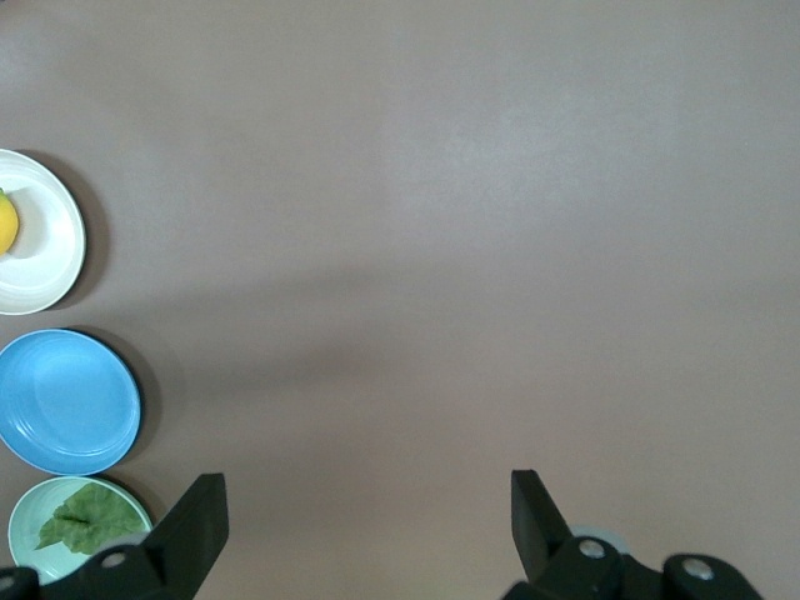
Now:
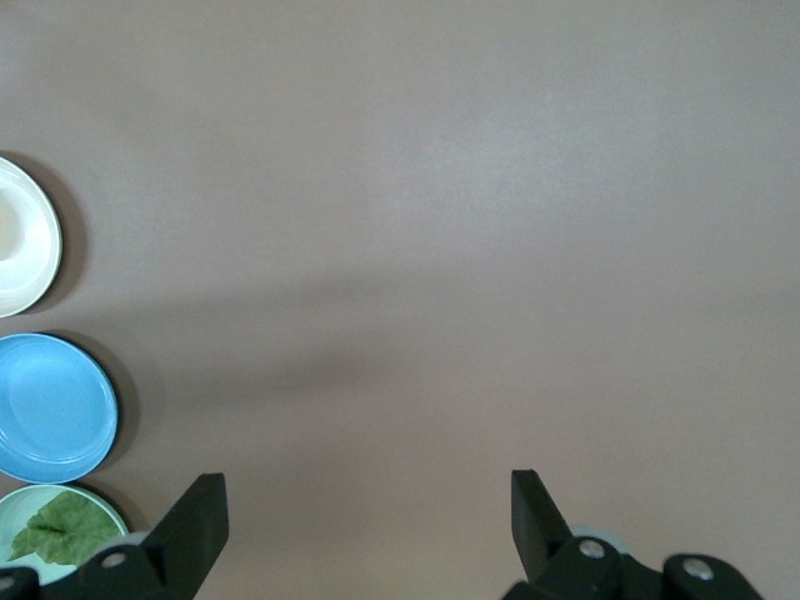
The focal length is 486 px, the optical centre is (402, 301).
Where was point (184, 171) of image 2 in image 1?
[205, 170]
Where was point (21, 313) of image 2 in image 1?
[47, 309]
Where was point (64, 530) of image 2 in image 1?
[89, 521]
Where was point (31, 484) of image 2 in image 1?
[57, 476]
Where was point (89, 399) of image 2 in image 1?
[112, 393]
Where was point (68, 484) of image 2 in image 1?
[92, 476]
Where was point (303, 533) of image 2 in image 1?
[321, 525]
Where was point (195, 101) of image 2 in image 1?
[216, 100]
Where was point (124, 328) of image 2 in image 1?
[146, 323]
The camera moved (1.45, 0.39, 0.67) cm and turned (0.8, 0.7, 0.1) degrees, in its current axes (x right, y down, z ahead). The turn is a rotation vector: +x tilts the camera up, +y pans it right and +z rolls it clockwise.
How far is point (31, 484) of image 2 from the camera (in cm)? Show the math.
Match in image 1: (57, 476)
Lens distortion: small
Without the rotation = (57, 476) rotated by (-0.8, -0.7, -0.1) degrees = (46, 486)
Disparity in x = 46 - 31 = 15 px
Pixels from centre = 46 - 402 = -356 px
Depth = (focal length * move right - pixels from centre * move ahead) / disparity = (486 * 1.45 - (-356) * 0.67) / 15 = (704.7 - (-238.52)) / 15 = 943.22 / 15 = 62.9 cm
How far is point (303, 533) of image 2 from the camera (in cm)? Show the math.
Match in image 1: (321, 525)
Lens distortion: small
Without the rotation = (321, 525) rotated by (-0.8, -0.7, -0.1) degrees = (315, 534)
Disparity in x = 315 - 303 = 12 px
Pixels from centre = 315 - 402 = -87 px
Depth = (focal length * move right - pixels from centre * move ahead) / disparity = (486 * 1.45 - (-87) * 0.67) / 12 = (704.7 - (-58.29)) / 12 = 762.99 / 12 = 63.6 cm
